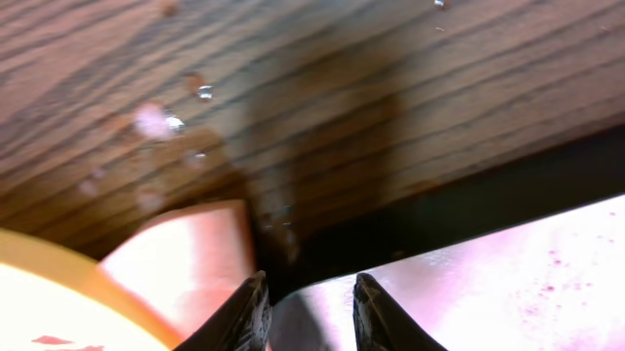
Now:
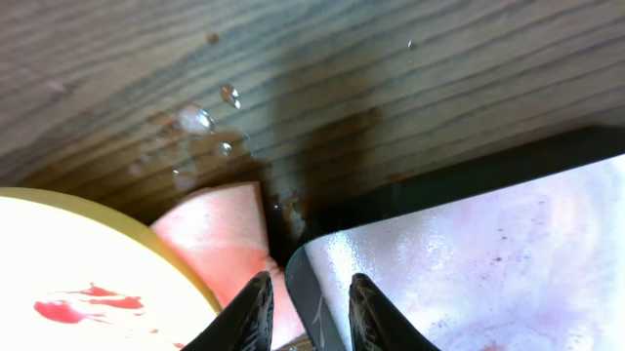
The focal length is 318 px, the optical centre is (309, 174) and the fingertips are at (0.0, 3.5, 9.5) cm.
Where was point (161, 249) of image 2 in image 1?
[111, 296]
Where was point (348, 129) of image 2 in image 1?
[356, 125]
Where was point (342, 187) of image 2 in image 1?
[352, 201]
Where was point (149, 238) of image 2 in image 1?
[96, 281]
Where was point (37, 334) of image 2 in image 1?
out of view
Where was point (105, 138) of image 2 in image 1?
[46, 150]
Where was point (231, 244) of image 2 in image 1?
[204, 288]
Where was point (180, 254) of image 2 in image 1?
[139, 302]
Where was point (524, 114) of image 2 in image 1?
[601, 95]
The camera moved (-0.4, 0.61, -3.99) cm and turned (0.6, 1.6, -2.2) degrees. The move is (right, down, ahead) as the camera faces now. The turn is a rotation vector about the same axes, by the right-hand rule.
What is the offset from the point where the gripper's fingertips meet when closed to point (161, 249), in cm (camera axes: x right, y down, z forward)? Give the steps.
In image 1: (111, 296)
Lens distortion: small
Without the rotation = (111, 296) rotated by (-0.6, -1.6, 2.2) degrees = (93, 294)
Shift in x = 93 - 161 = -68 px
Pixels from centre = 93 - 309 = -216 px
Depth = (focal length * move right - pixels from centre * move ahead) / shift = (318 * (-0.4) - (-216) * (-3.99)) / (-68) = (-127.2 - 861.84) / (-68) = -989.04 / (-68) = 14.5 cm
Right of the camera = (x - centre x) * depth / focal length = (161 - 309) * 14.5 / 318 = -6.7 cm
Down from the camera = (y - centre y) * depth / focal length = (249 - 174) * 14.5 / 318 = 3.4 cm
From the fingertips = (right, down, depth) - fingertips = (-6.7, 3.4, 14.5) - (0.0, 3.5, 9.5) = (-6.7, -0.1, 5.0) cm
If I closed now, would that point be between the fingertips? no
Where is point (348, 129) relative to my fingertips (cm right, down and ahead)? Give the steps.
In image 1: (356, 125)
Lens distortion: small
Without the rotation = (356, 125) rotated by (-0.6, -1.6, 2.2) degrees = (349, 130)
Shift in x = 349 - 348 = 1 px, too small to triangulate
Depth by eye ~ 16.0 cm
Right of the camera = (x - centre x) * depth / focal length = (348 - 309) * 16.0 / 318 = 2.0 cm
Down from the camera = (y - centre y) * depth / focal length = (129 - 174) * 16.0 / 318 = -2.3 cm
From the fingertips = (right, down, depth) - fingertips = (2.0, -2.3, 16.0) - (0.0, 3.5, 9.5) = (2.0, -5.8, 6.5) cm
If I closed now, would that point be between the fingertips? no
